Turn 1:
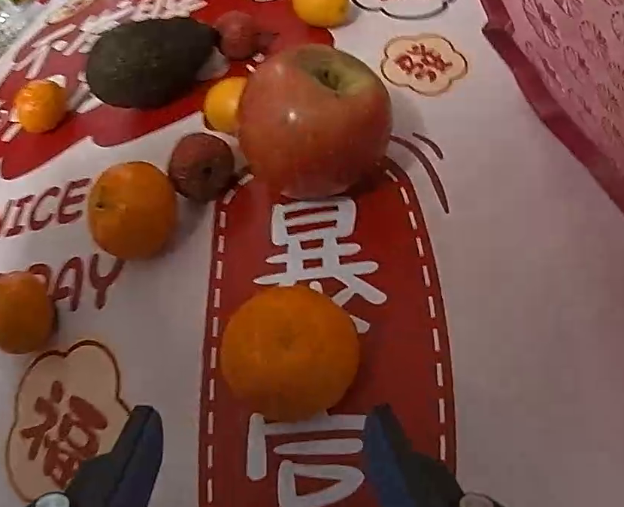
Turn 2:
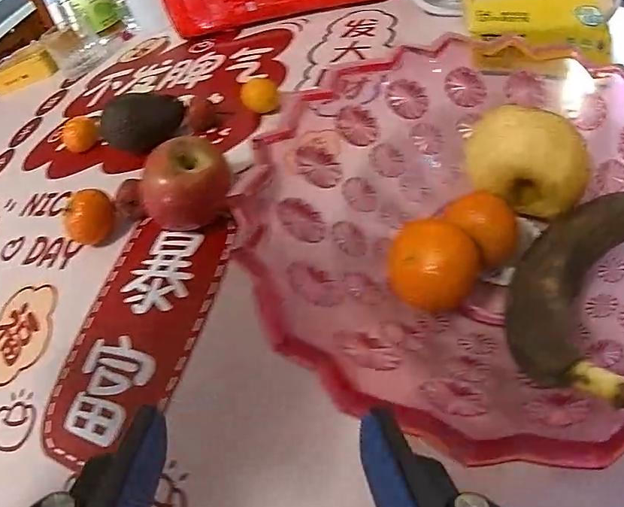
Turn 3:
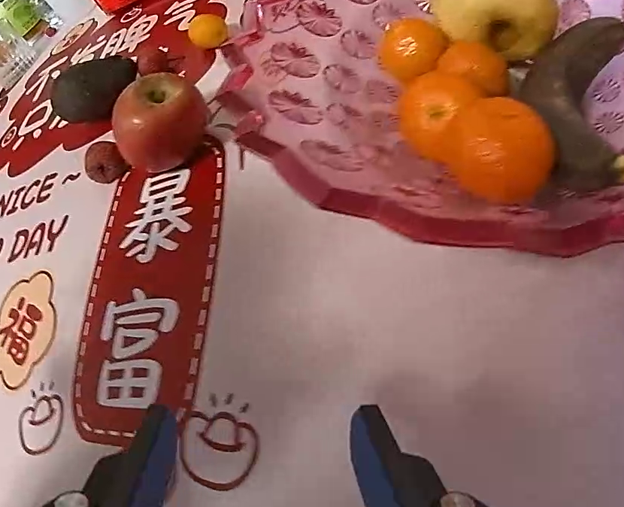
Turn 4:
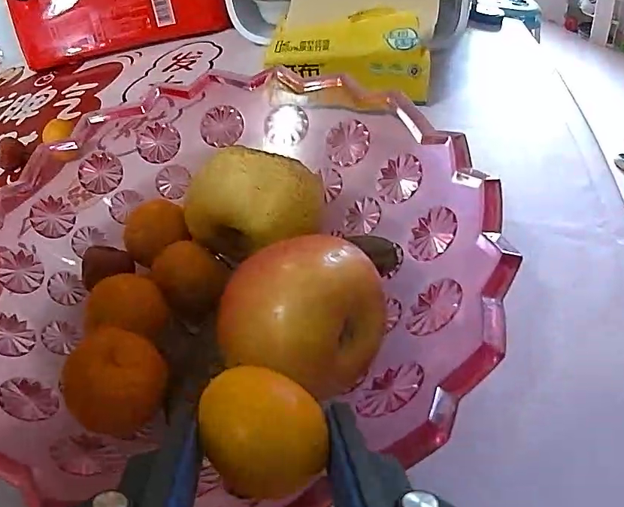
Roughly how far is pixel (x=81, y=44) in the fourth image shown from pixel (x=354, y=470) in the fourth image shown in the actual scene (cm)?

Straight line: 58.8 centimeters.

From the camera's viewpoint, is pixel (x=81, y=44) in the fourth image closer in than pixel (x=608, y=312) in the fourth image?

no

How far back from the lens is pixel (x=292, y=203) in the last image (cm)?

About 21.6 centimeters from the camera.

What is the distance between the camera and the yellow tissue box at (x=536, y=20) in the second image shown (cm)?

About 32.1 centimeters from the camera.

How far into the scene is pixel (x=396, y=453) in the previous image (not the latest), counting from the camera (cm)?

Roughly 9.4 centimeters from the viewpoint.

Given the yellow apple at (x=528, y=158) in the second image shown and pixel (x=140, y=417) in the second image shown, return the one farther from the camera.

The yellow apple at (x=528, y=158) in the second image shown is deeper.

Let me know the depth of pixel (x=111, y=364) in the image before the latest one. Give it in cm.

Approximately 23.9 centimeters.

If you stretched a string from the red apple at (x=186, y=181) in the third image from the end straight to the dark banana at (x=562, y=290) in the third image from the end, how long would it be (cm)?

Approximately 22.5 centimeters.

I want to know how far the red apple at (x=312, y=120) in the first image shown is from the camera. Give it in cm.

Around 16.6 centimeters.

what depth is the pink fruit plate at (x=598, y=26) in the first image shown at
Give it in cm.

The camera is 19.9 centimeters from the pink fruit plate at (x=598, y=26) in the first image shown.

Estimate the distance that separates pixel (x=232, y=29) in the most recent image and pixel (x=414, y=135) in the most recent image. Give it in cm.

They're about 38.3 centimeters apart.

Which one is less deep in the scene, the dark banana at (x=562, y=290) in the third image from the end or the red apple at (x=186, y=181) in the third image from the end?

The closer one is the dark banana.

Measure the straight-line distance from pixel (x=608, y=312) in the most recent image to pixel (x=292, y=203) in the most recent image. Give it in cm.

Straight line: 19.6 centimeters.

